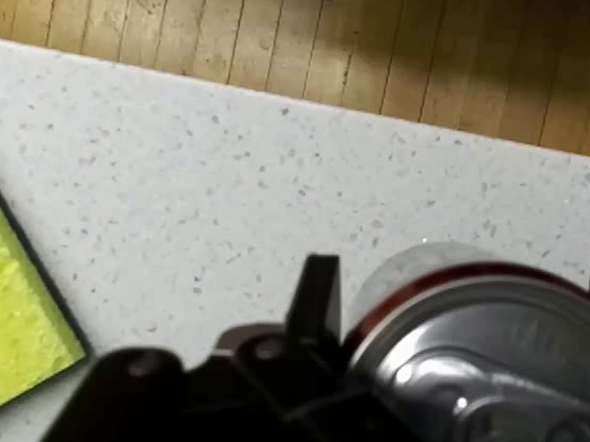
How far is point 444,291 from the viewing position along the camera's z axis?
137 millimetres

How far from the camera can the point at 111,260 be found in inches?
12.05

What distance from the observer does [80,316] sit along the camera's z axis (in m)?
0.309

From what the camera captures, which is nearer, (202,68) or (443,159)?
(443,159)

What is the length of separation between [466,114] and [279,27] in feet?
0.984

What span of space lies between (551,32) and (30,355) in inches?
37.99

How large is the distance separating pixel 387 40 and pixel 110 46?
41.6 centimetres

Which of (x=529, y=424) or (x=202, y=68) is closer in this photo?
(x=529, y=424)

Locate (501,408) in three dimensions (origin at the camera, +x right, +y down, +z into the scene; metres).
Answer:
(0.035, 0.031, 0.130)

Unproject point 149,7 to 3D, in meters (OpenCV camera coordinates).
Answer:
(-0.216, -0.318, 1.169)

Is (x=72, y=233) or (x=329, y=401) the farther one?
(x=72, y=233)

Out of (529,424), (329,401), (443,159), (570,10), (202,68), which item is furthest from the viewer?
(202,68)

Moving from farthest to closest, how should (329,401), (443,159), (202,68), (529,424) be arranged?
(202,68) > (443,159) > (529,424) > (329,401)

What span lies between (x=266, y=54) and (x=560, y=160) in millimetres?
899

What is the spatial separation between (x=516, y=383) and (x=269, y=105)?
185 millimetres

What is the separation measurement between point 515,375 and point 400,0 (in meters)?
1.044

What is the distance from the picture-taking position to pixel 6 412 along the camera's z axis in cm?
31.6

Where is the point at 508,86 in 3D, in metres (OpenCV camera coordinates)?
(0.303, -0.191, 1.094)

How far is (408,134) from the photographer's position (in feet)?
0.951

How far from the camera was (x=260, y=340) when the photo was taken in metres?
0.128

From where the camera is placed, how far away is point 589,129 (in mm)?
1081

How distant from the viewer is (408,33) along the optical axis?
3.647 ft

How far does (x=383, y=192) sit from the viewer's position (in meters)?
0.291
